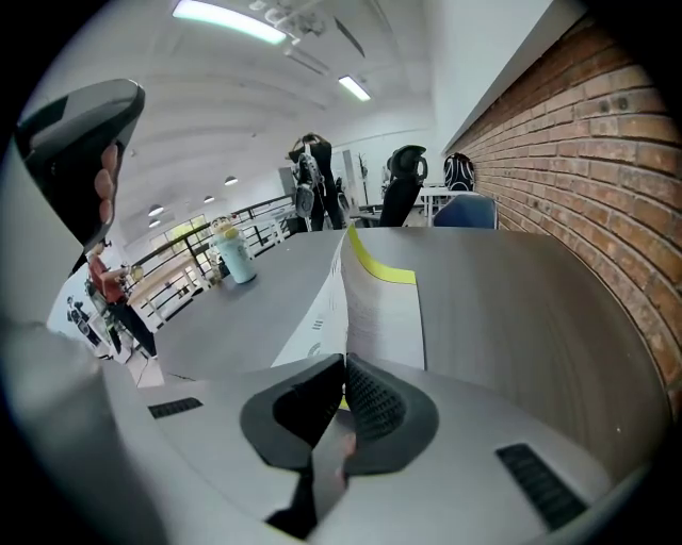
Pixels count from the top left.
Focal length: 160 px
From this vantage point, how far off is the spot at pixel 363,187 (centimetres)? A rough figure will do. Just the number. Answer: 472
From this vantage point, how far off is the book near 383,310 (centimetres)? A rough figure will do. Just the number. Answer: 25
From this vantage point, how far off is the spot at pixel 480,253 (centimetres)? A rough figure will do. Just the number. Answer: 35
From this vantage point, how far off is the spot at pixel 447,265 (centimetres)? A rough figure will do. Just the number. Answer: 34
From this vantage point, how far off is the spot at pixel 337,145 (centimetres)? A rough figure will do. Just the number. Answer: 434
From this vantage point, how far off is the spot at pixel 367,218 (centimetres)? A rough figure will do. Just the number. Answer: 152
